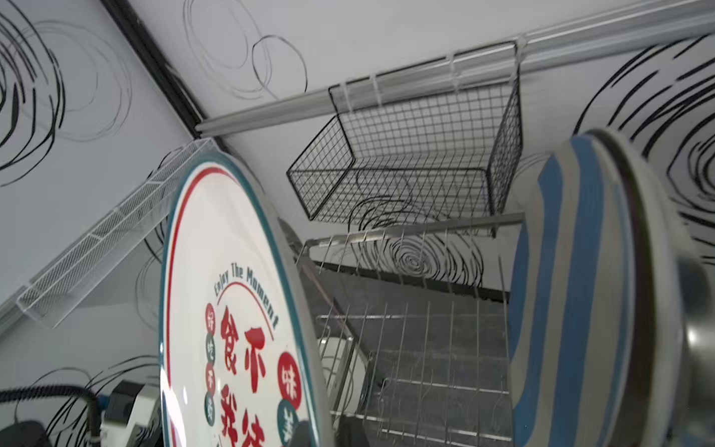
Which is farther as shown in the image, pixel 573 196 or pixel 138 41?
pixel 138 41

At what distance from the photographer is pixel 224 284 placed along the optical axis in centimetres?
16.0

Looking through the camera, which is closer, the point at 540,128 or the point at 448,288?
the point at 540,128

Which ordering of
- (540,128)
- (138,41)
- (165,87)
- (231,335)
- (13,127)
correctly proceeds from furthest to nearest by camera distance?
1. (165,87)
2. (138,41)
3. (13,127)
4. (540,128)
5. (231,335)

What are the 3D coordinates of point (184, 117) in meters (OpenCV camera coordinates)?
(-0.404, -0.228, 0.756)

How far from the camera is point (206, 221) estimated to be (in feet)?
0.532

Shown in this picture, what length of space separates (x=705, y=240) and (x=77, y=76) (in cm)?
101.7

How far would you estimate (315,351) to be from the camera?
74mm

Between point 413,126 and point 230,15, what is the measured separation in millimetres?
359

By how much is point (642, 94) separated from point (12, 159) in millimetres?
906

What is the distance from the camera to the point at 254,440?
134 millimetres

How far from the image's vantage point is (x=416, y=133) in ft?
1.746

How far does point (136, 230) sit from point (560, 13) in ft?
2.382

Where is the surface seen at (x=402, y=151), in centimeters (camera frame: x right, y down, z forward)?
(7.1, -10.9, 56.7)

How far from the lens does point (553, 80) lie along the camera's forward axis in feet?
1.412

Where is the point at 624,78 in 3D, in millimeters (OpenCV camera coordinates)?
(286, -145, 401)

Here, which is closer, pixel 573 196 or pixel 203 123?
pixel 573 196

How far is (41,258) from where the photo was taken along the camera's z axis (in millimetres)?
557

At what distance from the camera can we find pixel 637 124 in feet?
1.392

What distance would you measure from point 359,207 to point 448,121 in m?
0.305

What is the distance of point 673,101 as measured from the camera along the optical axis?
1.300 ft

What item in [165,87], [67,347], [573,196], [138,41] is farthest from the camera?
[165,87]

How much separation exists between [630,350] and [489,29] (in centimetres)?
38.7
